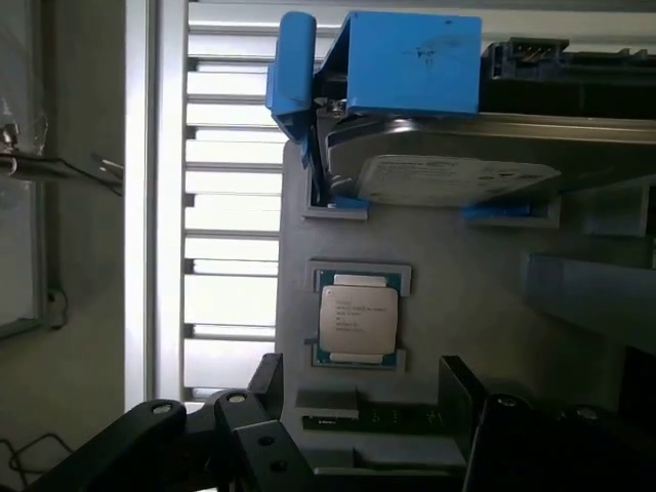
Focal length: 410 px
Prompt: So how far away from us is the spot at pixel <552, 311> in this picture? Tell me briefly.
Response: The depth is 0.21m.

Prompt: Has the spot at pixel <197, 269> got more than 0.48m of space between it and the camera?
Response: No.

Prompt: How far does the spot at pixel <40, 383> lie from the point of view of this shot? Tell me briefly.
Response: Looks like 1.09m.

